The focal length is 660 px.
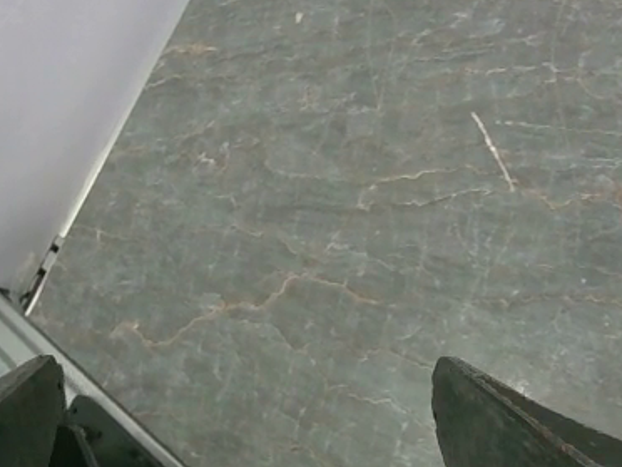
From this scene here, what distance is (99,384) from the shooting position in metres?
0.57

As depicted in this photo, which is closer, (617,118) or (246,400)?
(617,118)

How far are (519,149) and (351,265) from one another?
137 millimetres

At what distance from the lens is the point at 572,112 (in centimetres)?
44.3

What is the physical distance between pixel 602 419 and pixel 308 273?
22.1cm

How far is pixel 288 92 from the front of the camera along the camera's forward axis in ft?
1.87

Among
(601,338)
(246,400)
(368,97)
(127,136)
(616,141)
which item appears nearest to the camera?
(601,338)

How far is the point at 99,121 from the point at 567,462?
2.349ft

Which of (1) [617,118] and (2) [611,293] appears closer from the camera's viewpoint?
(2) [611,293]

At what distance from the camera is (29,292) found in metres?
0.68

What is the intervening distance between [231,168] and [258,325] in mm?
148

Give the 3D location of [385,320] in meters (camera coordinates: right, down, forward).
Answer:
(0.051, 0.061, 0.457)

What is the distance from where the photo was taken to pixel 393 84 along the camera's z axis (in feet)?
1.71

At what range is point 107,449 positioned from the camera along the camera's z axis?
0.52 meters

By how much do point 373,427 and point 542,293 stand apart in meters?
0.14

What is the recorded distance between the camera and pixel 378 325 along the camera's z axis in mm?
459

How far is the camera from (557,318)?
15.90 inches

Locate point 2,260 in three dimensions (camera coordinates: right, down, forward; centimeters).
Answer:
(-34.3, 2.9, 69.9)

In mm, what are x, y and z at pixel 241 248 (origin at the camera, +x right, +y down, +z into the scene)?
(-58, 13, 540)

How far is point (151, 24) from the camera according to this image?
2.402 ft

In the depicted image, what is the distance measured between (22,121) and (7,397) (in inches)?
24.52

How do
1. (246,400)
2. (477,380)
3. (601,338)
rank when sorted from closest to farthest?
(477,380), (601,338), (246,400)

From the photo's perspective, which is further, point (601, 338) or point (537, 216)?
point (537, 216)
